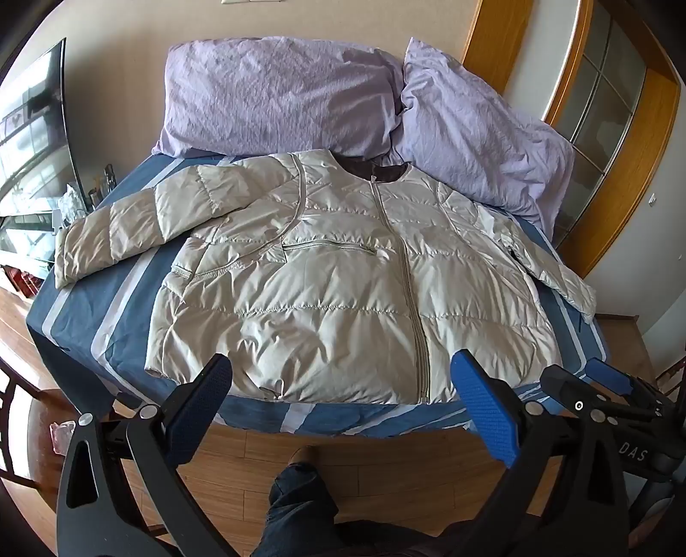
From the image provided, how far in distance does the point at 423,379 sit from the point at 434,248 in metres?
0.20

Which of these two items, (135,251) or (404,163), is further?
(404,163)

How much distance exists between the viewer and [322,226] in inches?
13.77

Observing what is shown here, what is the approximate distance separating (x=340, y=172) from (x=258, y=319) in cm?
38.4

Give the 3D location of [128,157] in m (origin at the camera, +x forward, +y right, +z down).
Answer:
(0.663, -0.786, -0.448)

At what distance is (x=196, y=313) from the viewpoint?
24.6 cm

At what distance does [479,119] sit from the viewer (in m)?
0.50

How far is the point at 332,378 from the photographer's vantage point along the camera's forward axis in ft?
0.72

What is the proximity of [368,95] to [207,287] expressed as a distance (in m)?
0.55

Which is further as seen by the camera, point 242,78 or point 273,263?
point 242,78

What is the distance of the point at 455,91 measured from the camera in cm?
48.7

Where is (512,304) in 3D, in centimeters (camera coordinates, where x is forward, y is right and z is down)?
(35.2, 26.4, 3.9)

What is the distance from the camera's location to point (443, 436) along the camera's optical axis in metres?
0.91

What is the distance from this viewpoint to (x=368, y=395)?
0.747 ft

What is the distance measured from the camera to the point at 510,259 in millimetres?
423

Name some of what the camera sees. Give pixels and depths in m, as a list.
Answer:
- pale silver-beige puffer jacket (343,279): 0.290 m

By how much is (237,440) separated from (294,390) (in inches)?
32.07

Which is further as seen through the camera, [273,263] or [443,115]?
[443,115]
